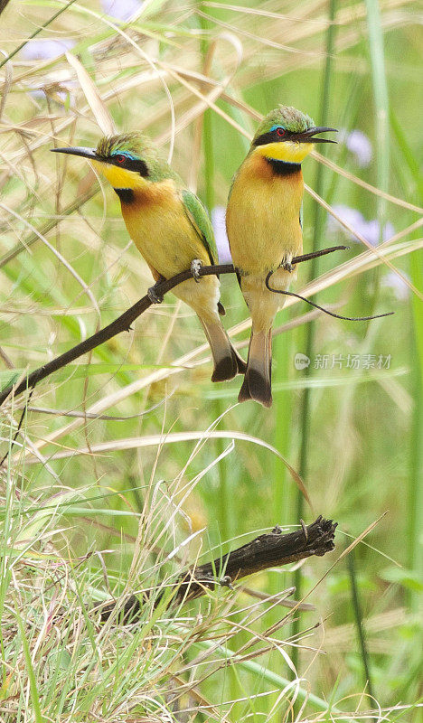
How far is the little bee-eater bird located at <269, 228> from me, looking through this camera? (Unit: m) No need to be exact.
~0.56 m
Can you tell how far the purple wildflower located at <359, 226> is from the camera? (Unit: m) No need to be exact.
~0.72 m
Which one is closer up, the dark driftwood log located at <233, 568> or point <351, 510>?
The dark driftwood log located at <233, 568>
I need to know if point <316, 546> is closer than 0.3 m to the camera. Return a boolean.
False
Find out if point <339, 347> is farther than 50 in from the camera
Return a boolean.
False
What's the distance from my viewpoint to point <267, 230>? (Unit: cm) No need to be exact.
~56 cm
